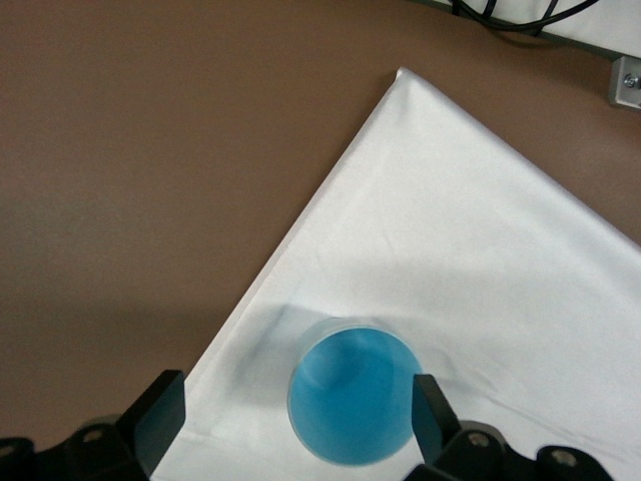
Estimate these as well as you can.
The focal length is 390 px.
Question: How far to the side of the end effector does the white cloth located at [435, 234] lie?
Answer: right by 9.7 cm

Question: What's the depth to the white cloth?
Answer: around 30.4 cm

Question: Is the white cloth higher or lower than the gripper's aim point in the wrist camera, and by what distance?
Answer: up by 5.7 cm

